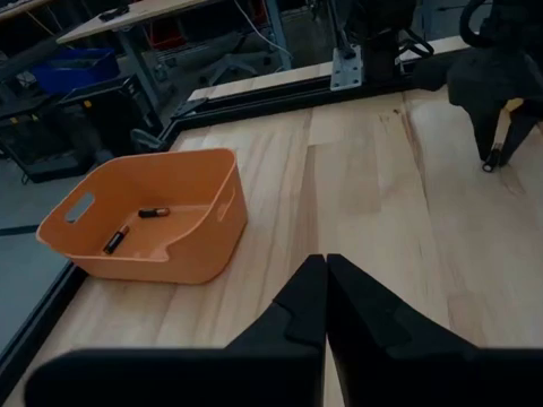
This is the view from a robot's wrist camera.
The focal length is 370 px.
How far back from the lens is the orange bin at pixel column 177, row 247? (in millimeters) roughly 316 millimeters
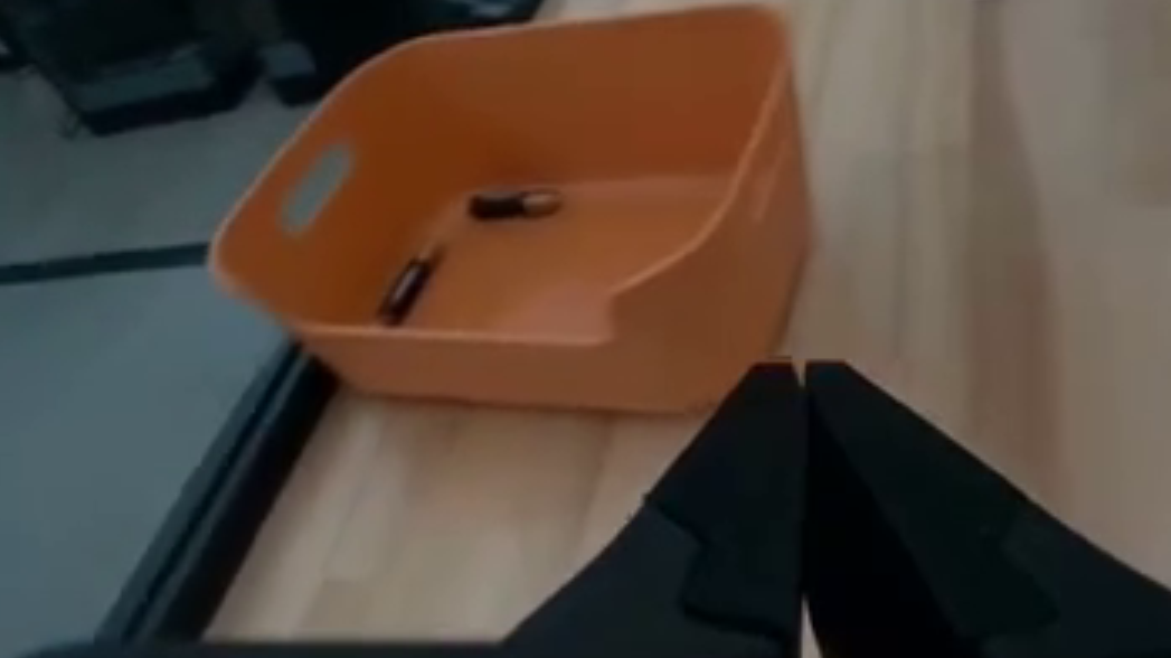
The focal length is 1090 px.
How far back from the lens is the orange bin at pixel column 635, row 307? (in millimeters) roughly 312 millimeters
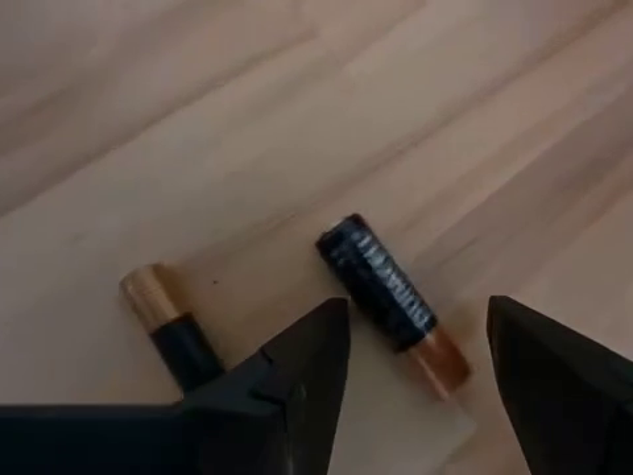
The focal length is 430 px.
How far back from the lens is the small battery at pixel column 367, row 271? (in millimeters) roughly 101 millimeters
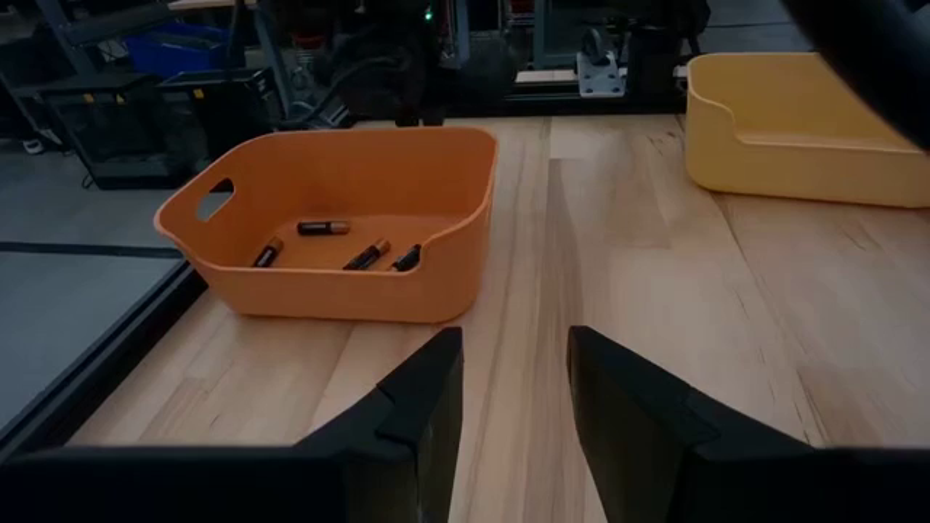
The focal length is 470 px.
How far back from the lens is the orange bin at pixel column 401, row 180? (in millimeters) roughly 375 millimeters
